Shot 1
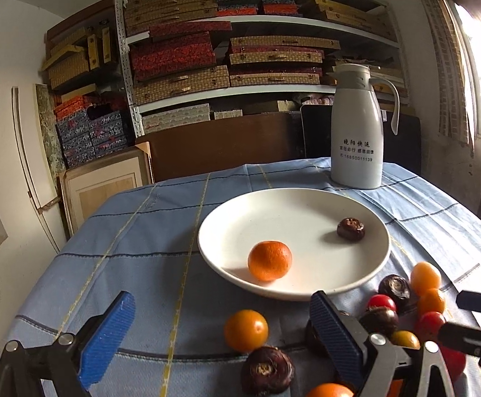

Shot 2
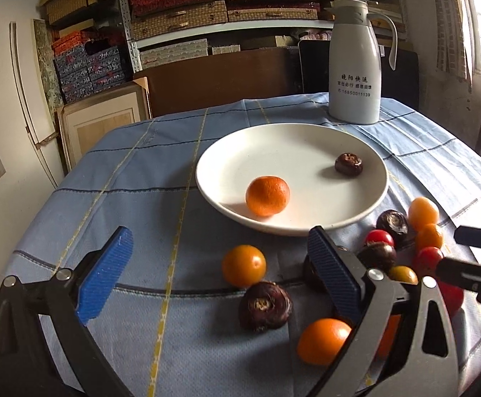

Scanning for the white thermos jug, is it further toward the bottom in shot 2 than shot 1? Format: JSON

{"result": "no"}

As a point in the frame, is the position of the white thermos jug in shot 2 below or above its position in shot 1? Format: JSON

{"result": "above"}

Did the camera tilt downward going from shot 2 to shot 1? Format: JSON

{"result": "no"}

